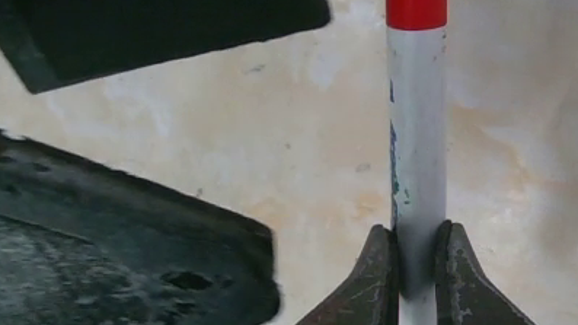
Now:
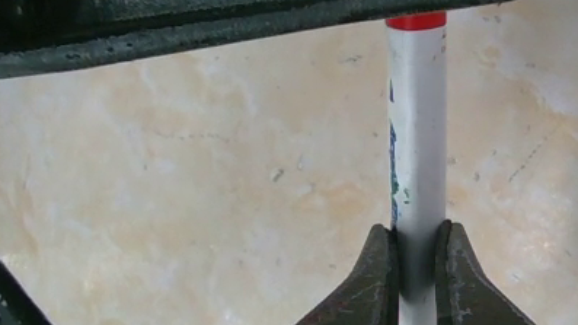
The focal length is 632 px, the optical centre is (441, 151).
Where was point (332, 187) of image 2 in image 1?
[252, 203]
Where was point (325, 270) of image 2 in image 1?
hidden
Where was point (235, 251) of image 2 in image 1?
hidden
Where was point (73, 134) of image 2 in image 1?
out of view
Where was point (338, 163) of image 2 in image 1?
[255, 178]
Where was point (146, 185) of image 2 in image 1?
hidden
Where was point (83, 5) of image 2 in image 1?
moved
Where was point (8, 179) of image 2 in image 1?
out of view
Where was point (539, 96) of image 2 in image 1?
[446, 93]
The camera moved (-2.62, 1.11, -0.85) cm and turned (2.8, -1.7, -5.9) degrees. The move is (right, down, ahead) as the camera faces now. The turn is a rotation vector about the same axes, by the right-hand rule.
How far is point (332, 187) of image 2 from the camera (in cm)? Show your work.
Same point in image 1: (252, 203)
Lens distortion: small
With the camera's turn undone = (252, 203) rotated by (-2.8, 1.7, 5.9) degrees = (266, 215)
Disparity in x = 266 - 332 = -66 px
Pixels from centre = 266 - 441 = -175 px
Depth = (focal length × move right - pixels from centre × move ahead) / disparity = (632 × (-2.62) - (-175) × (-0.85)) / (-66) = (-1655.84 - 148.75) / (-66) = -1804.59 / (-66) = 27.3 cm
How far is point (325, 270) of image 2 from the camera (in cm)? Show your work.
Same point in image 1: hidden, so can't triangulate
Estimated depth ≈ 27.5 cm
